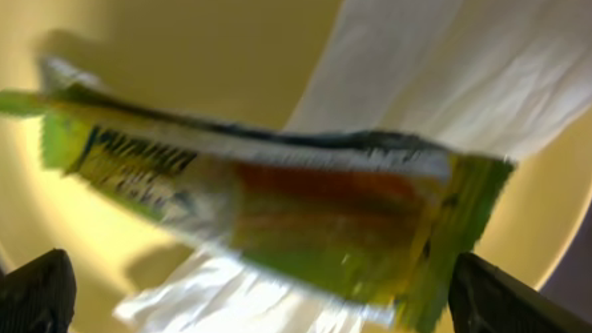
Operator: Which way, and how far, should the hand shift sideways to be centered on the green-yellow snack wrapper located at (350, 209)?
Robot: Right 2.4 centimeters.
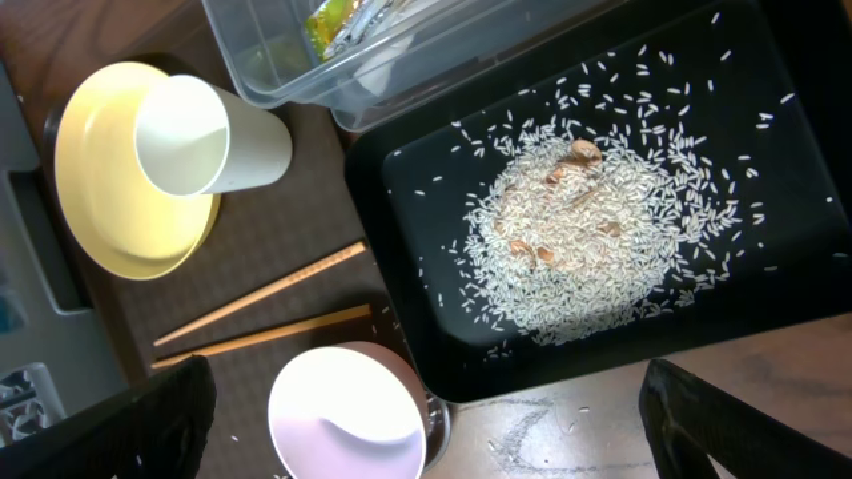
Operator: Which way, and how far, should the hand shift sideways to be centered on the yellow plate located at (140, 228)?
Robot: Left 25.9 centimeters.
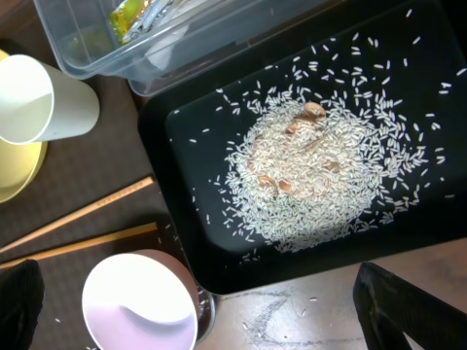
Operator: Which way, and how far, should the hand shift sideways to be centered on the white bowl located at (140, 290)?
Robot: Left 5.9 centimeters.
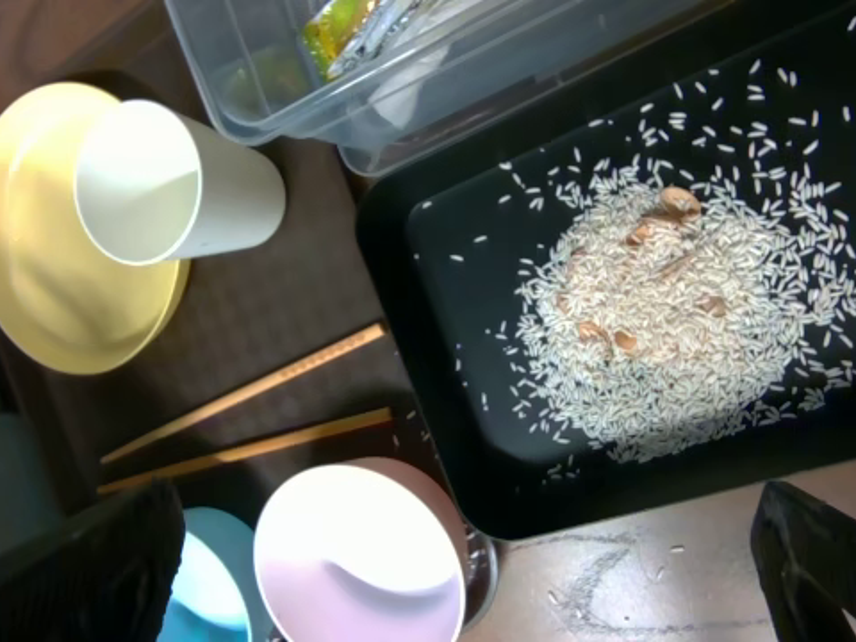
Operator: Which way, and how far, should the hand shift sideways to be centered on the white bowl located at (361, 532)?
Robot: Left 5.9 centimeters.
